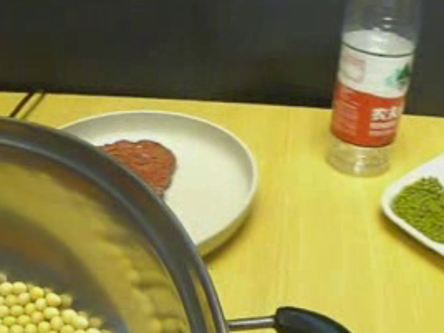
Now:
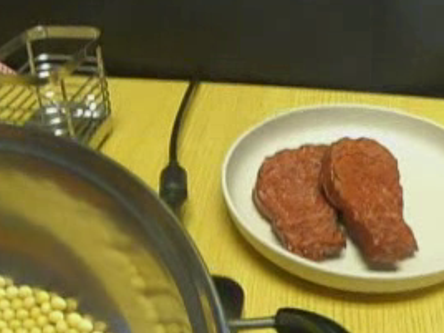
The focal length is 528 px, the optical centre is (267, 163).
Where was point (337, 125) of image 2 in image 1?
[129, 129]
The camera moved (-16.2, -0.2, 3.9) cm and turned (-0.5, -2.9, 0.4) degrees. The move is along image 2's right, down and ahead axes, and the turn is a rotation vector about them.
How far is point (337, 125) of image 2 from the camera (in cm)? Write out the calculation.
In image 1: (129, 129)
Lens distortion: too large to triangulate
Depth by eye ≈ 44.6 cm
